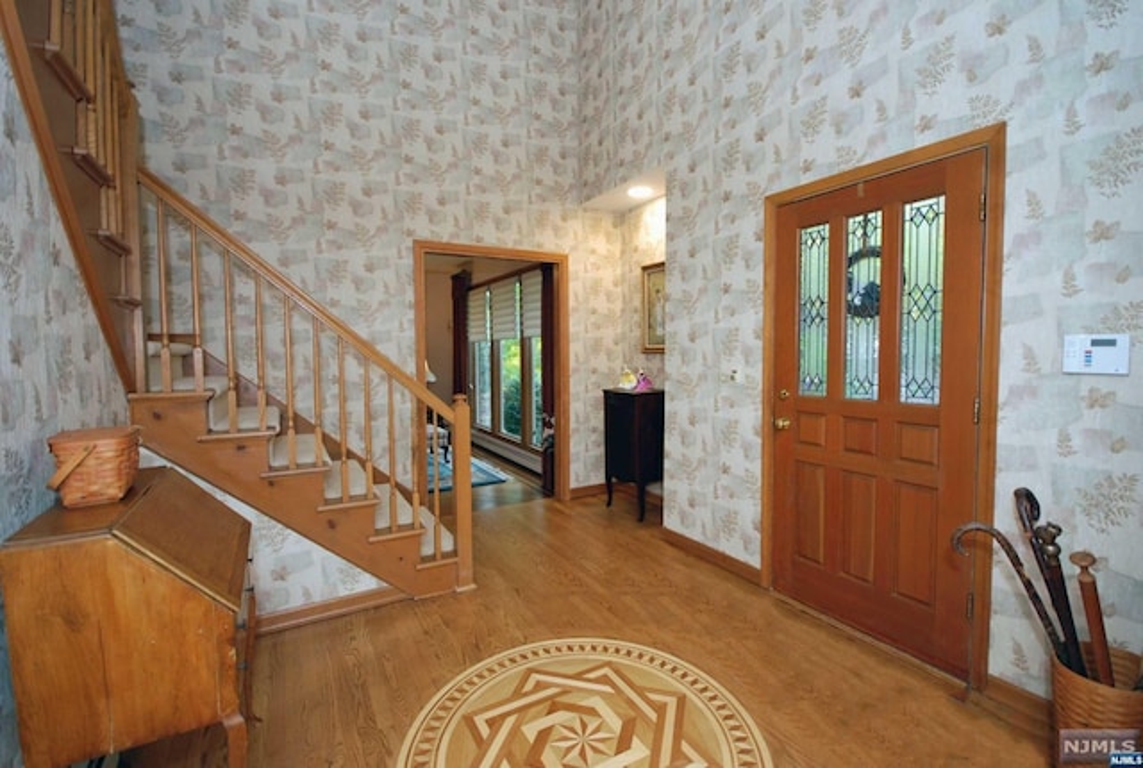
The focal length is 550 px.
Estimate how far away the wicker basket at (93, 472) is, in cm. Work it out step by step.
Edges: (49, 449), (139, 449)
True size ≈ 23.0 cm
Size in the image = 139 − 49 = 90 px
Distance from the camera = focal length × true size / size in the image = 550 × 23.0 / 90 = 140.6 cm
